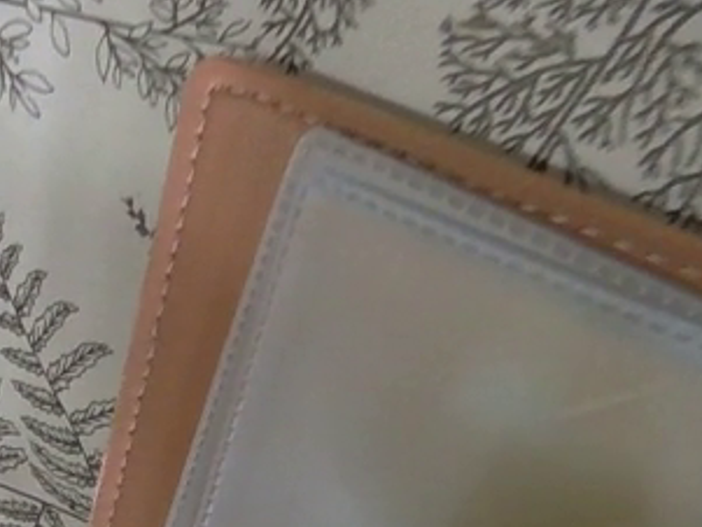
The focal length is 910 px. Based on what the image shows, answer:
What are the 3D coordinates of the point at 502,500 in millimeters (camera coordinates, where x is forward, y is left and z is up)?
(93, -15, -24)

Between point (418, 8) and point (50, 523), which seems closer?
point (418, 8)

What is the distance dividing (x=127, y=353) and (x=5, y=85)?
0.135ft

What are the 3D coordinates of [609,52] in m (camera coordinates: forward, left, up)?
(0.090, -0.023, 0.019)

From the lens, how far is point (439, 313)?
9.5 centimetres

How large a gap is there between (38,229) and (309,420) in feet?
0.165

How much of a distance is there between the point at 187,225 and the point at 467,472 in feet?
0.144

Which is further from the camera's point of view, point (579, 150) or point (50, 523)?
point (50, 523)

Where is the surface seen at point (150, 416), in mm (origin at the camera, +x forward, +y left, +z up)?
(117, 26, -20)

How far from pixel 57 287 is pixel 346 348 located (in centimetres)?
4.9

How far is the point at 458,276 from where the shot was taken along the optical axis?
94 mm

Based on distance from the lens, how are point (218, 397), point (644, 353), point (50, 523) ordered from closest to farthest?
point (644, 353), point (218, 397), point (50, 523)

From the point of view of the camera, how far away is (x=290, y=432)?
0.345 ft

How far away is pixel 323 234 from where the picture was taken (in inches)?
3.95

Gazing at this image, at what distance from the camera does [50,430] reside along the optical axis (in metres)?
0.132

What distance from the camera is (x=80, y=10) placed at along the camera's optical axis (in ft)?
0.378

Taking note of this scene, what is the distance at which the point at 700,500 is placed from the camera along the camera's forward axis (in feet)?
0.278

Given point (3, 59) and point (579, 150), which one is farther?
point (3, 59)

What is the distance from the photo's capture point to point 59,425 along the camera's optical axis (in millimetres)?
131

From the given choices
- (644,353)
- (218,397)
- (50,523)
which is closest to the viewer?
(644,353)

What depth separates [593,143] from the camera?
9.2 centimetres

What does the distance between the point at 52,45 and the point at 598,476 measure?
8.5 centimetres
